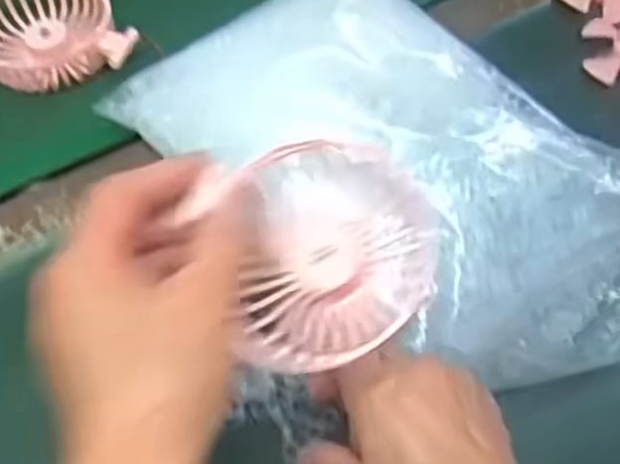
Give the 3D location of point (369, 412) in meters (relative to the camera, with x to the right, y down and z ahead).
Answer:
(0.024, 0.071, 0.312)

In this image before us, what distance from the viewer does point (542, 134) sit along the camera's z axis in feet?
1.456

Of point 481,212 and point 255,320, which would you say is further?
point 481,212

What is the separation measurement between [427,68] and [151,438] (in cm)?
27.3

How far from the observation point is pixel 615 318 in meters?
0.408

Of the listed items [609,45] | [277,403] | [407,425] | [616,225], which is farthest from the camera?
[609,45]

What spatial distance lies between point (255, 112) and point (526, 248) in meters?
0.164

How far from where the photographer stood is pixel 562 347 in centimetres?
40.1

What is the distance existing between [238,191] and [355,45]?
0.527ft

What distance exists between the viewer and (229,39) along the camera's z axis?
1.467 ft

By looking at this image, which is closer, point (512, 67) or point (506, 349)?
point (506, 349)

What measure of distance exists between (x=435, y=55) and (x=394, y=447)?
0.234 meters

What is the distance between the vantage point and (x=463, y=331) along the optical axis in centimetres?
39.5

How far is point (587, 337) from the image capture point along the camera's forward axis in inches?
15.93

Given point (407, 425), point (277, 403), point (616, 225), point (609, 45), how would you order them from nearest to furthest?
1. point (407, 425)
2. point (277, 403)
3. point (616, 225)
4. point (609, 45)

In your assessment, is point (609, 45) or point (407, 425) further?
point (609, 45)

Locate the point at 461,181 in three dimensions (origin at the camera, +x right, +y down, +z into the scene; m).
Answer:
(0.085, -0.028, 0.431)

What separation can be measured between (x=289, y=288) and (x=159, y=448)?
0.300 ft

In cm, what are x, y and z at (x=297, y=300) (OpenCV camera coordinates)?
(-0.5, 2.7, 31.6)

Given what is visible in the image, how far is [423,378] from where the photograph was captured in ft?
1.044

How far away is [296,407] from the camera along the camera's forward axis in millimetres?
386

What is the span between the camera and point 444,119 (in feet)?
1.441

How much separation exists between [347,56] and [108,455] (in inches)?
10.39
